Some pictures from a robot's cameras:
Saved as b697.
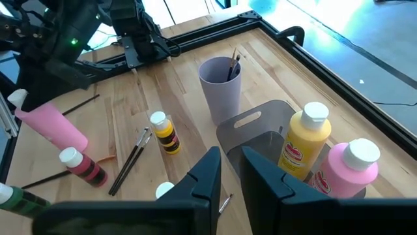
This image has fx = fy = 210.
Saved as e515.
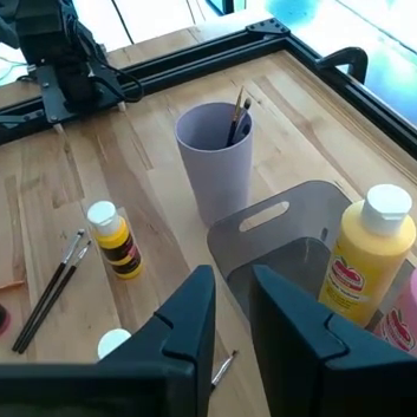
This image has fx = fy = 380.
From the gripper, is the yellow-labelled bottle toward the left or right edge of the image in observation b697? right
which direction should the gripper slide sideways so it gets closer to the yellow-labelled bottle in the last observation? right
